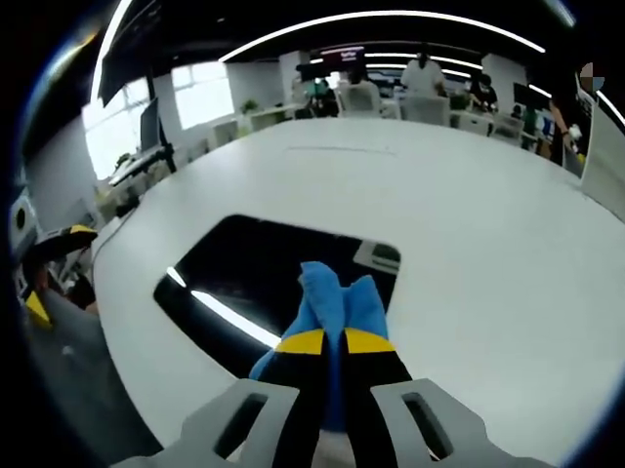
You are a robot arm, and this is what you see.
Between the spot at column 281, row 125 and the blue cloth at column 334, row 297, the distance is 1.085 meters.
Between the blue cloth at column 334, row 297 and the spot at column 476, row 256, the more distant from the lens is the spot at column 476, row 256.
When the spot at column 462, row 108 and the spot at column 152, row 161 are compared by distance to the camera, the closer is the spot at column 152, row 161.
